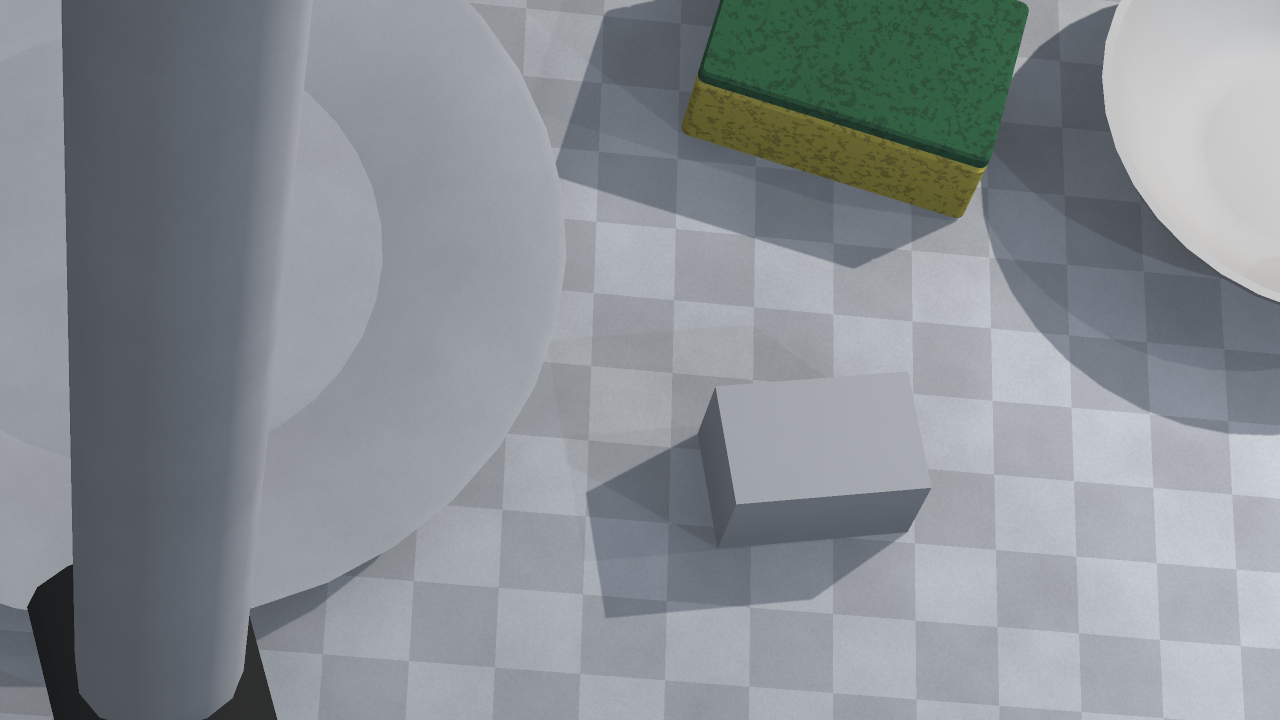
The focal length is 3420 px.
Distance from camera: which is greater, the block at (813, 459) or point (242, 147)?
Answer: Of the block at (813, 459) and point (242, 147), the more distant from the viewpoint is the block at (813, 459).
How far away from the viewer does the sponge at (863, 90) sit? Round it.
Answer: The image puts the sponge at (863, 90) at a depth of 104 centimetres.
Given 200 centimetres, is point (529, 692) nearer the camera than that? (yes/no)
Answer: Yes.
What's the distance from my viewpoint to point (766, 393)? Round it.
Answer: The distance from the camera to point (766, 393) is 99 centimetres.
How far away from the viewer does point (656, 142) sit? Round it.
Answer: From the lens, point (656, 142) is about 106 centimetres away.
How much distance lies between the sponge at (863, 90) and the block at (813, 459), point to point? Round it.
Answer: The distance of the sponge at (863, 90) from the block at (813, 459) is about 12 centimetres.
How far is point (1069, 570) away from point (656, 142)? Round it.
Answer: The direct distance between point (1069, 570) and point (656, 142) works out to 18 centimetres.
